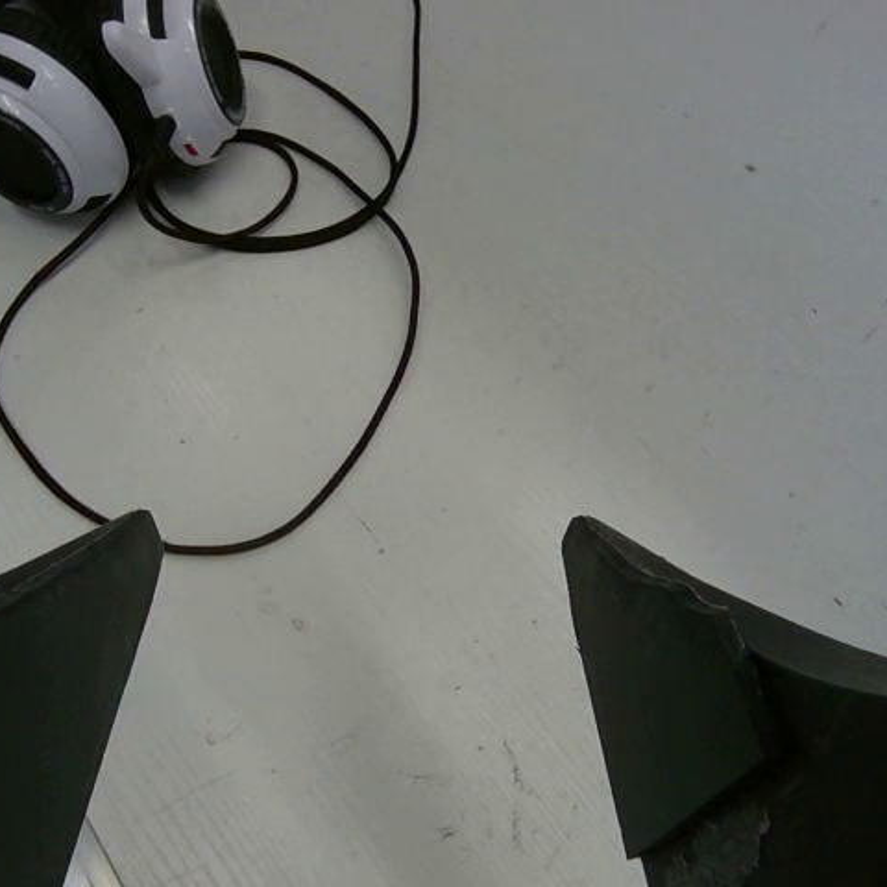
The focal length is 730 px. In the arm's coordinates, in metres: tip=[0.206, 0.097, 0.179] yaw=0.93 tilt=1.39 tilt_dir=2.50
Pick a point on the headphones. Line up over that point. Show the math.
Headphones: pixel (50, 97)
Going straight down, the gripper lands at: (365, 691)
Gap right in the picture ≈ -0.154 m
Gap up in the picture ≈ 0.251 m
Picture right, in the arm's axes = (cos(yaw), sin(yaw)) = (cos(0.93), sin(0.93)) = (0.598, 0.802)
Picture up, in the arm's axes = (-sin(yaw), cos(yaw)) = (-0.802, 0.598)
Move = gap right × picture right + gap up × picture up = -0.154 × (0.598, 0.802) + 0.251 × (-0.802, 0.598) = (-0.293, 0.027) m
Target = tip + move = (0.206, 0.097) + (-0.293, 0.027) = (-0.087, 0.124) m
Length of the move = √((-0.293)² + 0.027²) = 0.294 m
Already lined up (within 0.02 m)? 0.294 ≥ 0.02, so no
